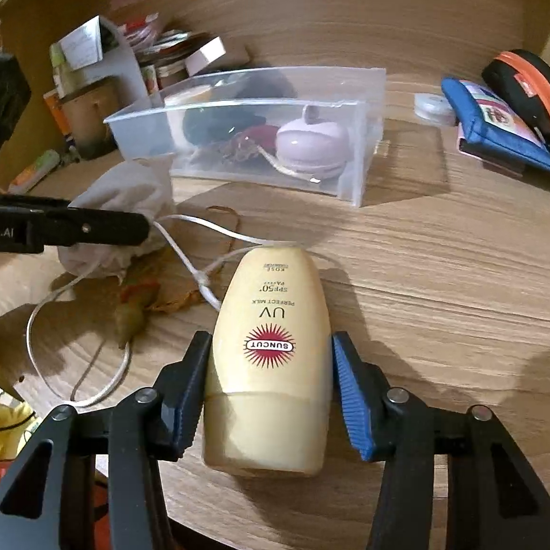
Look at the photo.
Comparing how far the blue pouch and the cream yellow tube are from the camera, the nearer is the cream yellow tube.
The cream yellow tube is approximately 4 centimeters in width.
